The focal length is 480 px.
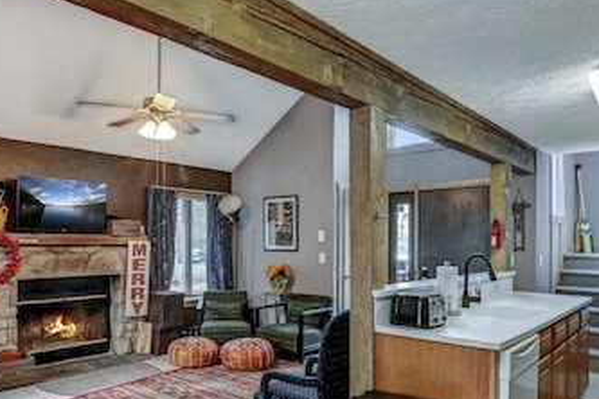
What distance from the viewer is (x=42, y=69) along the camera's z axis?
14.4 ft

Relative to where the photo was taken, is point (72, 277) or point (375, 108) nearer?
point (375, 108)

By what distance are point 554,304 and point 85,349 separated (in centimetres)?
473

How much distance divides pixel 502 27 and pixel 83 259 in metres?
4.57

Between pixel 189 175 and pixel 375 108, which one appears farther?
pixel 189 175

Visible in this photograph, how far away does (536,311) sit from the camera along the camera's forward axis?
3262 mm

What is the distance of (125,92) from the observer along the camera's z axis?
504cm

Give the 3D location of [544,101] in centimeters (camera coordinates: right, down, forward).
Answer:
(166, -65, 356)

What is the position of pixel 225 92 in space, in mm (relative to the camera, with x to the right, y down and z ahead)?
(-885, -1219, 5709)

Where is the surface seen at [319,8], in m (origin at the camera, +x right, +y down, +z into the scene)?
(0.07, -0.78, 2.11)

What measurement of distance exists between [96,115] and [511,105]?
155 inches

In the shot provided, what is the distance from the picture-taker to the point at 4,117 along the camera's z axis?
15.1ft

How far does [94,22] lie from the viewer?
4201mm

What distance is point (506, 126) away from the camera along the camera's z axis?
4281mm

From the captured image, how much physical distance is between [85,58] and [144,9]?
11.1 feet

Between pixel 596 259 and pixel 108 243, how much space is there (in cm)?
584

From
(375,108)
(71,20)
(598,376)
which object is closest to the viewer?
(375,108)

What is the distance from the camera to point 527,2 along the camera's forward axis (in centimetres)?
215

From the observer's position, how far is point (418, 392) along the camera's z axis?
2450mm

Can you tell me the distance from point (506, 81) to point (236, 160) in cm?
437

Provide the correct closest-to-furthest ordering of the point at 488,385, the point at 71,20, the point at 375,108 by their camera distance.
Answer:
the point at 488,385 → the point at 375,108 → the point at 71,20

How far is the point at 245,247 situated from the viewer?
6.91 m

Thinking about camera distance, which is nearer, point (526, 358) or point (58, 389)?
point (526, 358)
